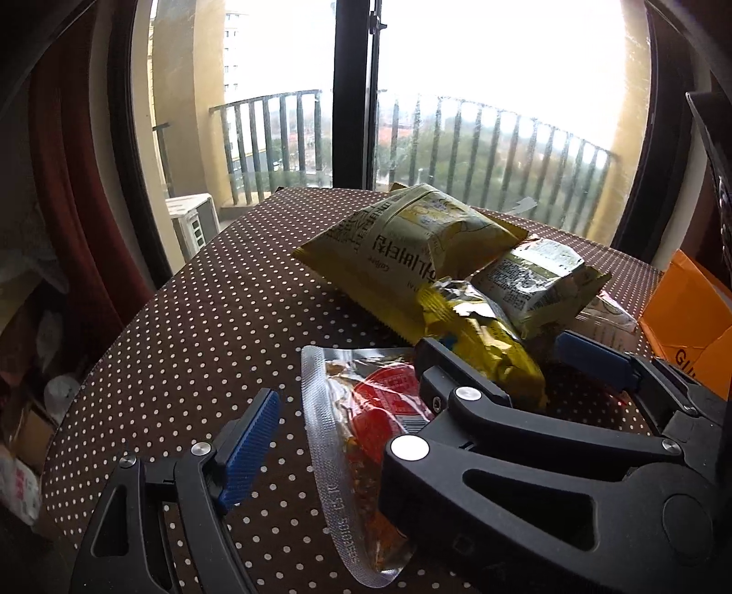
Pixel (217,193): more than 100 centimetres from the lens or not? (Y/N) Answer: Y.
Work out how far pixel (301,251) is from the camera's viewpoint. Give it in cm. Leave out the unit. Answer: 23.3
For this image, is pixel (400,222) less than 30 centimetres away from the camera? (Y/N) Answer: Y.
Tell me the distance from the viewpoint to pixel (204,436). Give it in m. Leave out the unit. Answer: 0.139
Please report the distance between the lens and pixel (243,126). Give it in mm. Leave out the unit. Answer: 1638
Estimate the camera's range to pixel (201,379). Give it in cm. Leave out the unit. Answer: 16.9
